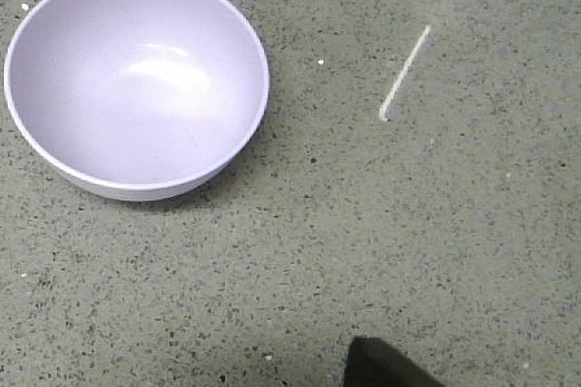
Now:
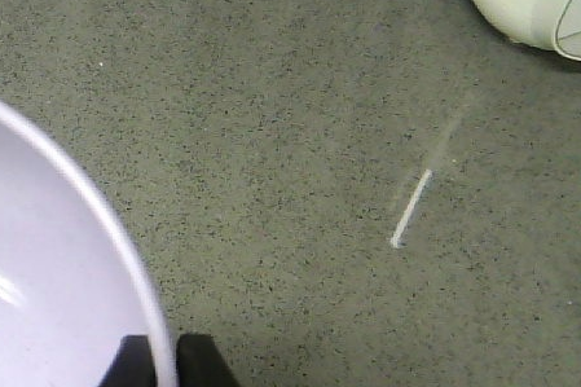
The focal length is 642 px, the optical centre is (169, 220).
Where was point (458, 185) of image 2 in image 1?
[482, 22]
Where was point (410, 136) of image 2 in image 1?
out of view
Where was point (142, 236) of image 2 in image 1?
hidden
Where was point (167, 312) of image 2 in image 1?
hidden
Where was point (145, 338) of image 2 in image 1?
on the gripper
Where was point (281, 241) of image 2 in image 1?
[286, 83]
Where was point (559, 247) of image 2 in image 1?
out of view
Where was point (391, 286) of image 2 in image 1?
[407, 131]
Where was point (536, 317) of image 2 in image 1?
[562, 163]
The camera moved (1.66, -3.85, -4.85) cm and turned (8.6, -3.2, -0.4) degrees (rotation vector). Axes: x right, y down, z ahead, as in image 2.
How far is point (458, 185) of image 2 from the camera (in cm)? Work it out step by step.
Same point in image 1: (482, 22)
Lens distortion: small
Corrected for the turn = (482, 22) rotated by (-8.6, 3.2, 0.4) degrees = (517, 122)
Shift in y = 122 − 185 = -63 px
Pixels from centre = 122 − 220 = -98 px
Depth = (focal length × move down − pixels from centre × move ahead) / shift = (642 × (-3.85) − (-98) × (-4.85)) / (-63) = (-2471.7 − 475.3) / (-63) = -2947 / (-63) = 46.8 cm
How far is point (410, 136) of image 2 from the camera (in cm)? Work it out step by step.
Same point in image 1: out of view, so can't triangulate
Depth ≈ 50.1 cm
